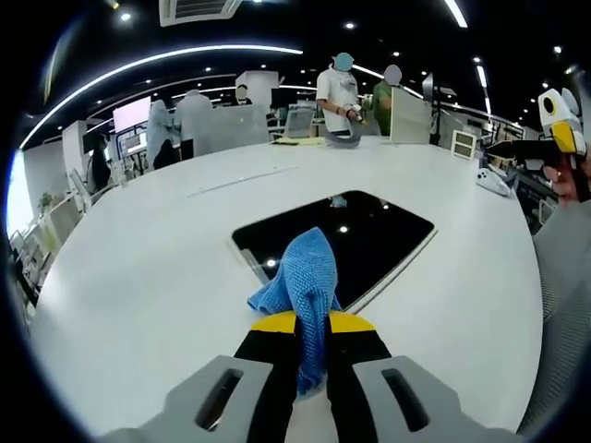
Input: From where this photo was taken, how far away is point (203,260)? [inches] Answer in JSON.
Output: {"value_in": 7.4}
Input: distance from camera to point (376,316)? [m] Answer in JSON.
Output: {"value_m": 0.132}
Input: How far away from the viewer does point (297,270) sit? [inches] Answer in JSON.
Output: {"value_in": 4.9}
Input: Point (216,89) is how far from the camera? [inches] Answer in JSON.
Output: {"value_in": 180.5}
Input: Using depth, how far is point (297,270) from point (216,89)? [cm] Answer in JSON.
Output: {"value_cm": 689.3}
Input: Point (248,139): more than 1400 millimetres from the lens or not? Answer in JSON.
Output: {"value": false}
